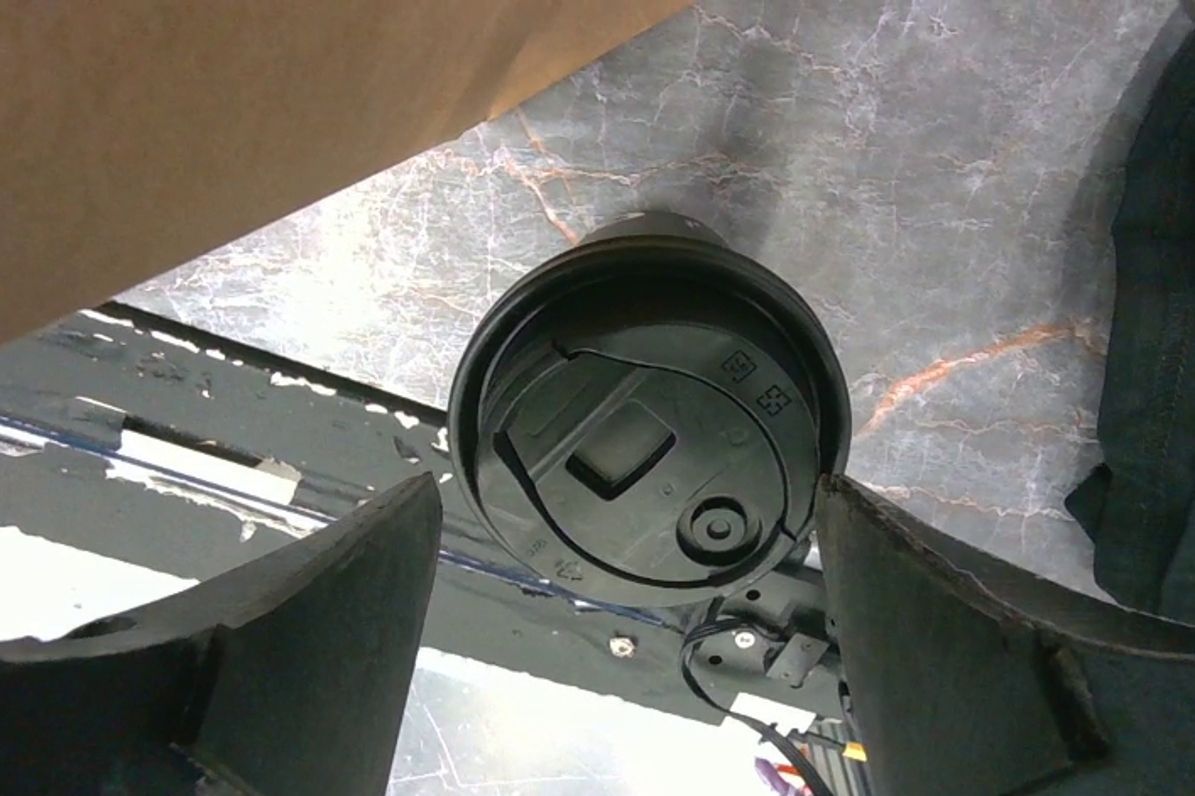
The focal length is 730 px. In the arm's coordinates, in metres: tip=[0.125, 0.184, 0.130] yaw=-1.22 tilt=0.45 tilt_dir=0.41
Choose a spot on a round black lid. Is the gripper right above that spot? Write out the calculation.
Round black lid: pixel (649, 413)
Spot straight below the gripper: (626, 480)
Gap right in the picture ≈ 0.005 m
Gap up in the picture ≈ 0.016 m
Picture right, in the arm's axes = (cos(yaw), sin(yaw)) = (cos(-1.22), sin(-1.22)) = (0.344, -0.939)
Picture up, in the arm's axes = (-sin(yaw), cos(yaw)) = (0.939, 0.344)
Move = gap right · picture right + gap up · picture up = 0.005 · (0.344, -0.939) + 0.016 · (0.939, 0.344) = (0.017, 0.001) m
Goal = tip + move = (0.125, 0.184) + (0.017, 0.001) = (0.142, 0.185) m
Length of the move = √(0.017² + 0.001²) = 0.017 m
Lined up (within 0.02 m)? 0.017 < 0.02, so yes
